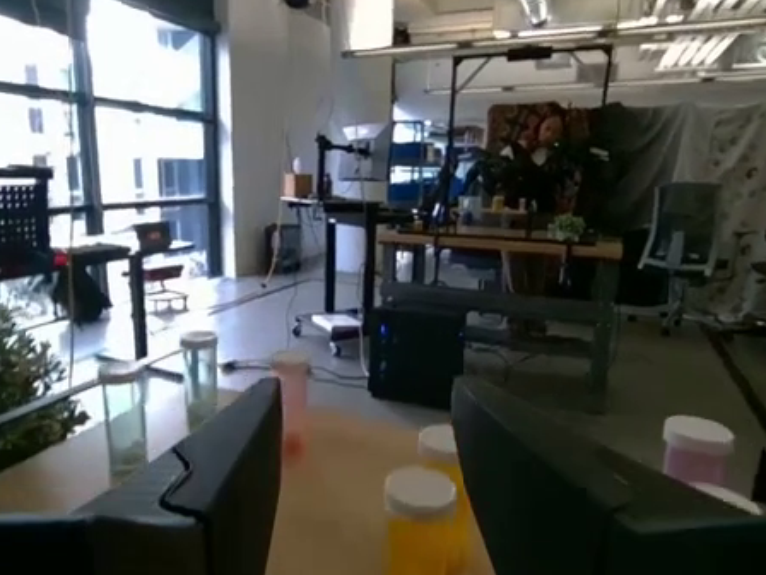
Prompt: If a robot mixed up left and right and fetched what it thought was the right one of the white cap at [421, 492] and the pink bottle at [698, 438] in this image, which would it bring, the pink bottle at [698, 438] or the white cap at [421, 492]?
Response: the white cap

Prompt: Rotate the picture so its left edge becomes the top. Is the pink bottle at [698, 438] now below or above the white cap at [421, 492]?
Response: below

